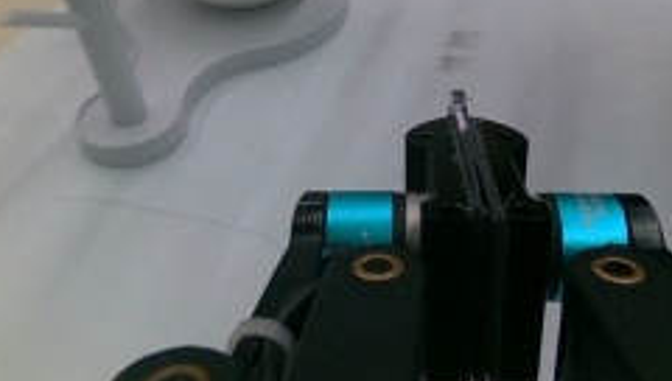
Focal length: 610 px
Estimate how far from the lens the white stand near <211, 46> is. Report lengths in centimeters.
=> roughly 39.2 cm
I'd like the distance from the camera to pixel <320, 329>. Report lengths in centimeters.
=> roughly 6.2 cm
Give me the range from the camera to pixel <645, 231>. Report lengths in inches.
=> roughly 3.2 in
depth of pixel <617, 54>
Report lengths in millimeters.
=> roughly 414 mm
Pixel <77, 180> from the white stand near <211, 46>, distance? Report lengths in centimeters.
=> roughly 11.8 cm
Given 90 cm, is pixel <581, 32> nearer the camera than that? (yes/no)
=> yes
